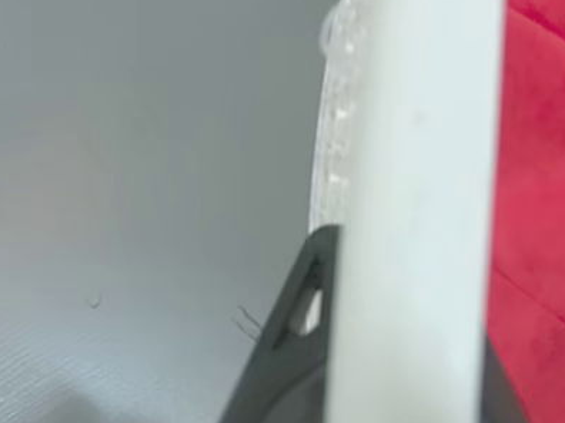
### For this image, determine the depth of the point at x=240, y=63.
1. 12.0 in
2. 23.6 in
3. 33.1 in
4. 16.9 in
1.

### How far back from the lens is the point at x=121, y=141?
1. 12.3 in
2. 20.2 in
1.

### how far is the point at x=121, y=141 from the point at x=183, y=205 in real life
1. 1.5 in
2. 3.1 in
3. 0.4 in
4. 0.7 in
1.

### What is the distance between the camera and the point at x=183, y=205?
1. 34.5 in
2. 17.4 in
3. 24.5 in
4. 12.4 in
4.

